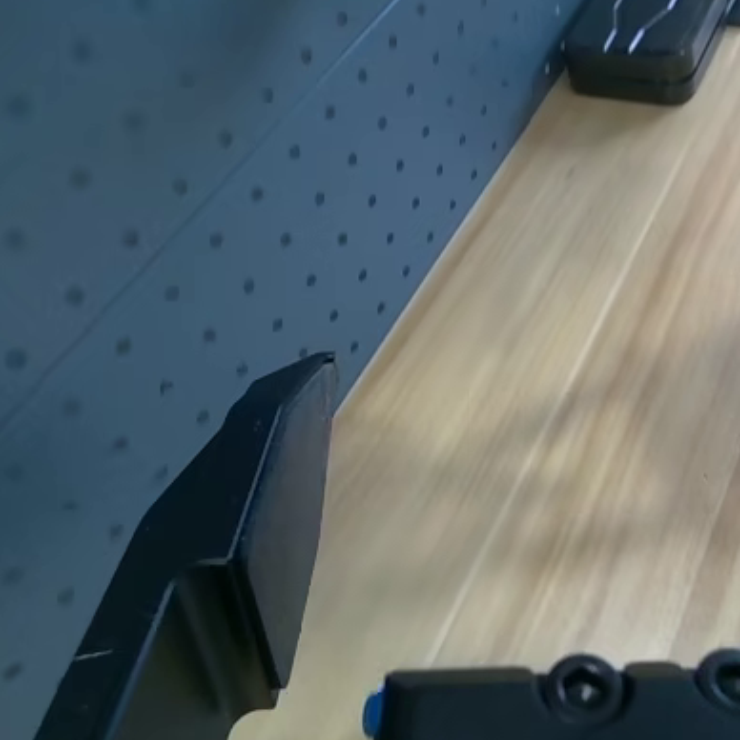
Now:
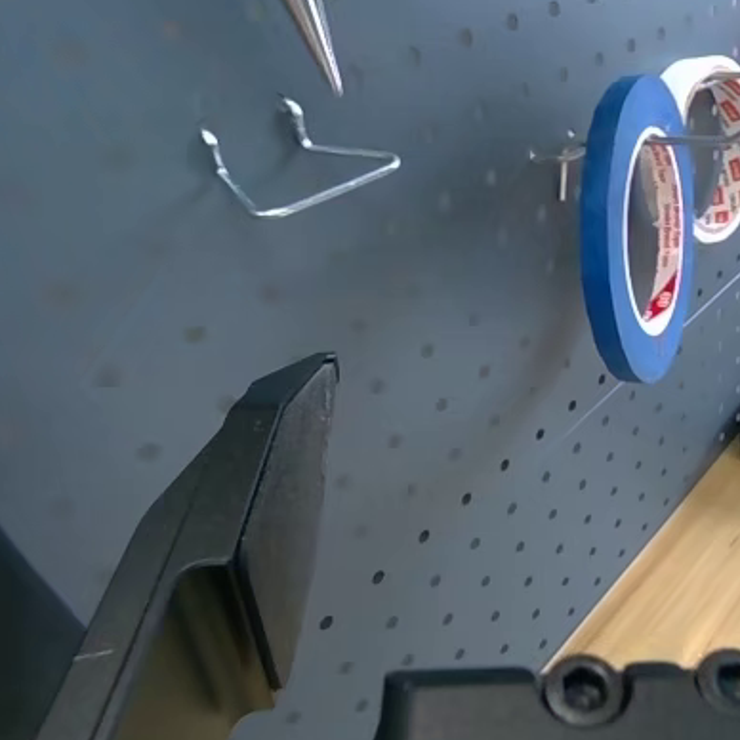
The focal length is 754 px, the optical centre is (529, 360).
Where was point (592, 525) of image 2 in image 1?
[408, 171]
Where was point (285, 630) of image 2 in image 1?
on the gripper
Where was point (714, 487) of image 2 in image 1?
[545, 125]
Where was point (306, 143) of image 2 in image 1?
out of view
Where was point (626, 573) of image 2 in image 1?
[464, 225]
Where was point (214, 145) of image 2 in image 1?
out of view
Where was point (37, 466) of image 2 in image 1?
out of view
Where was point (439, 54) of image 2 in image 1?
out of view
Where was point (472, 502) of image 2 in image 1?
[236, 144]
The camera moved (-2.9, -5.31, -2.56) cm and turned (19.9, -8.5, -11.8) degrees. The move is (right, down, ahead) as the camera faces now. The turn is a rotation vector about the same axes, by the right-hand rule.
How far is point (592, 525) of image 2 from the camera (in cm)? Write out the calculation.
Same point in image 1: (408, 171)
Lens distortion: small
Corrected for the turn = (408, 171) rotated by (-19.9, 8.5, 11.8) degrees = (536, 428)
Disparity in y = 428 - 525 = -97 px
Pixels from centre = 428 - 360 = 68 px
Depth = (focal length × move down - pixels from centre × move ahead) / disparity = (754 × (-5.31) - 68 × (-2.56)) / (-97) = (-4003.74 - (-174.08)) / (-97) = -3829.66 / (-97) = 39.5 cm
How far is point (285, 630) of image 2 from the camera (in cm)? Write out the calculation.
Same point in image 1: it moves with the camera, so can't triangulate
Depth by eye ≈ 9.4 cm
